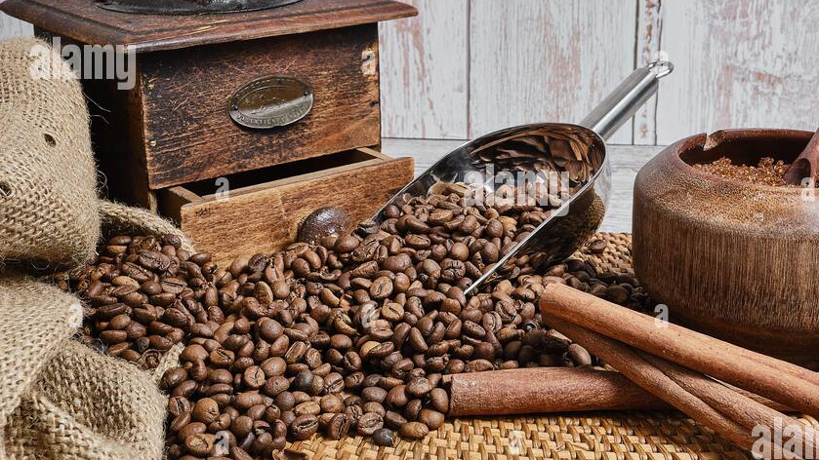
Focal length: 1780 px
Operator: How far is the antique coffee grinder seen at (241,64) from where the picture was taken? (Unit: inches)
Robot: 27.5 in
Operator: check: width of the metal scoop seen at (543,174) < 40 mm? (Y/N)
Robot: N
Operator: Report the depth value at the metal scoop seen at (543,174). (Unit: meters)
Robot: 0.735 m
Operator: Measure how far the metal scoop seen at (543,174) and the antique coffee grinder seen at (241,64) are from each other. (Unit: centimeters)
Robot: 13.1 cm
